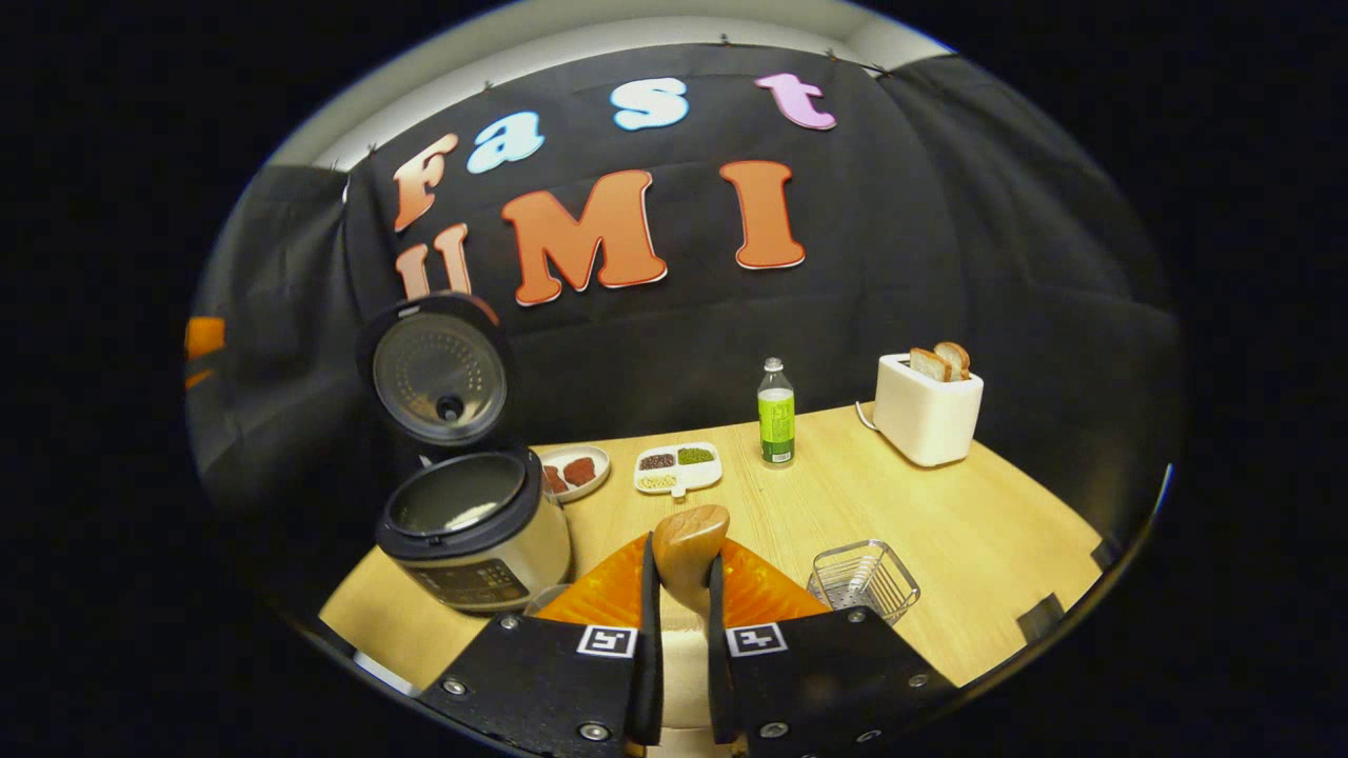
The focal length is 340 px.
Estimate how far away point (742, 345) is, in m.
0.767
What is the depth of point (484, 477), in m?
0.408
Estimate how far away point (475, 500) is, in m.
0.400
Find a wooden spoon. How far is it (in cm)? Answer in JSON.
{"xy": [690, 533], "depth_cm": 10.6}
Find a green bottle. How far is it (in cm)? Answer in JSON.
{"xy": [774, 391], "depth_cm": 52.6}
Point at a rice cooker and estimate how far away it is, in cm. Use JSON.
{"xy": [470, 530], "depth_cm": 26.1}
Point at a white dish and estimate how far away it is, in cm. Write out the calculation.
Pixel: (695, 475)
Edge pixels: (633, 478), (721, 464)
Apparent size = √((721 - 633)² + (478 - 464)²) = 89 px
Real size ≈ 16.2 cm
Depth = focal length × real size / apparent size = 340 × 16.2 / 89 = 61.9 cm
